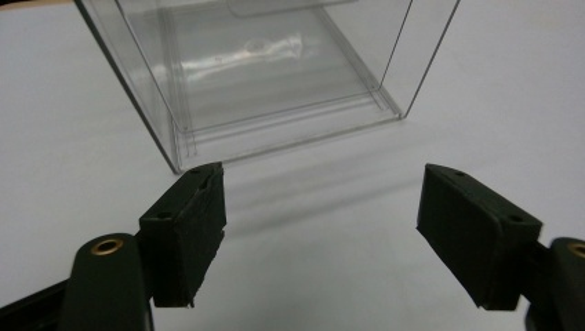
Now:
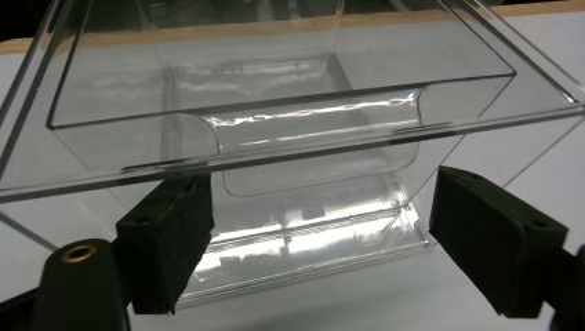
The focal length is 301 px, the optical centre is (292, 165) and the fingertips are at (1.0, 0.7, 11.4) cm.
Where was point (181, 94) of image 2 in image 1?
[175, 23]
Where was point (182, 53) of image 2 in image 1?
out of view
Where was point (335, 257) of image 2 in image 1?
[324, 129]
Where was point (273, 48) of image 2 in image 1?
out of view
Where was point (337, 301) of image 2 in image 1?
[327, 159]
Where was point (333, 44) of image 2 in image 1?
out of view
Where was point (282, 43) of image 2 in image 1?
out of view
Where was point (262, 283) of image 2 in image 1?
[264, 151]
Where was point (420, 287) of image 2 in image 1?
[395, 147]
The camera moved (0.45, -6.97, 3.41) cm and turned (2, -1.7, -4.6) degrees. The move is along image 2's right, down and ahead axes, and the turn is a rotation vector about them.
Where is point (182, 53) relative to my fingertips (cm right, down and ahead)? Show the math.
Match in image 1: out of view, so can't triangulate
Estimated depth ≈ 25.9 cm
Right of the camera ≈ -9.5 cm
Down from the camera ≈ -9.8 cm
From the fingertips = (right, down, depth) - fingertips = (-9.5, -9.8, 25.9) - (1.0, 0.7, 11.4) = (-10.5, -10.5, 14.5) cm
Is that point where the fingertips would close? no
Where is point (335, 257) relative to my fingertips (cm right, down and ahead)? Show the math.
Match in image 1: (324, 129)
Lens distortion: small
Without the rotation = (324, 129) rotated by (-2, 1.7, 4.6) degrees = (335, 143)
Parallax in y = 143 - 257 = -114 px
Pixels from centre = 143 - 165 = -22 px
Depth = (focal length · move down - pixels from centre · move ahead) / parallax = (301 · (-6.97) - (-22) · 3.41) / (-114) = (-2097.97 - (-75.02)) / (-114) = -2022.95 / (-114) = 17.7 cm
Right of the camera = (x - centre x) · depth / focal length = (335 - 292) · 17.7 / 301 = 2.5 cm
Down from the camera = (y - centre y) · depth / focal length = (257 - 165) · 17.7 / 301 = 5.4 cm
From the fingertips = (right, down, depth) - fingertips = (2.5, 5.4, 17.7) - (1.0, 0.7, 11.4) = (1.5, 4.7, 6.3) cm
Is that point where the fingertips would close? no
